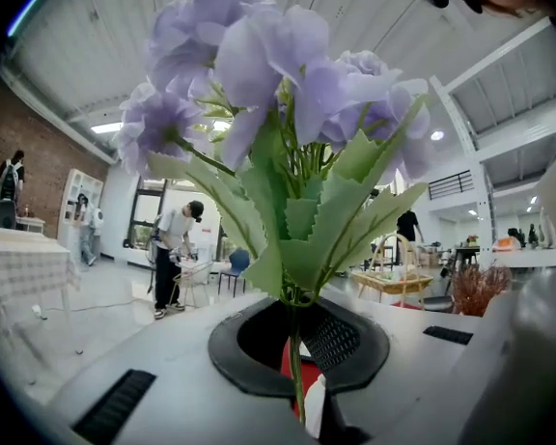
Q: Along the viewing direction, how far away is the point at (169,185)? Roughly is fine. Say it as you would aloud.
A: Eleven feet.
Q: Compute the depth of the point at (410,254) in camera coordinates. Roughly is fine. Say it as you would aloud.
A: One foot.
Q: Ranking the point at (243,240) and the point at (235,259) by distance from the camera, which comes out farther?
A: The point at (235,259).
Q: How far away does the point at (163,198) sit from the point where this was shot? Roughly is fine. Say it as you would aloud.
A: Eleven feet.
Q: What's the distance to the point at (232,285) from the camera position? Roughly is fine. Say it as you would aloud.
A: Eight feet.
